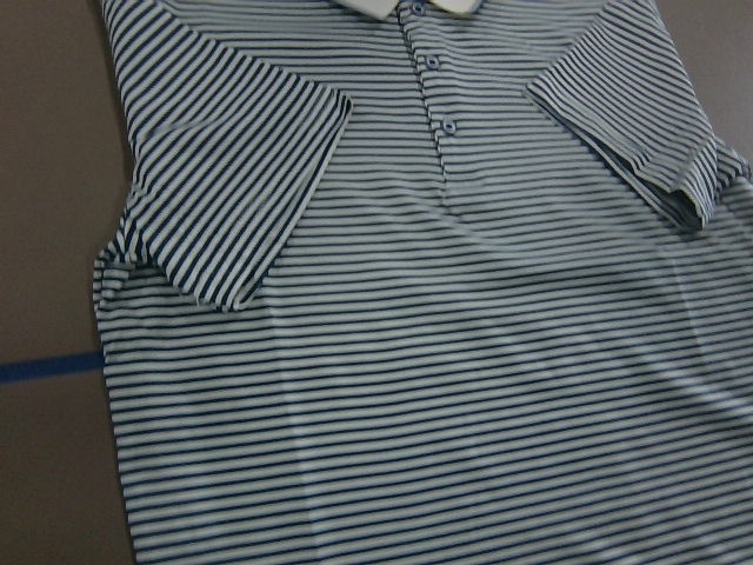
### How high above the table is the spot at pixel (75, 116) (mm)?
~0 millimeters.

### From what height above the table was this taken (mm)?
~304 millimeters.

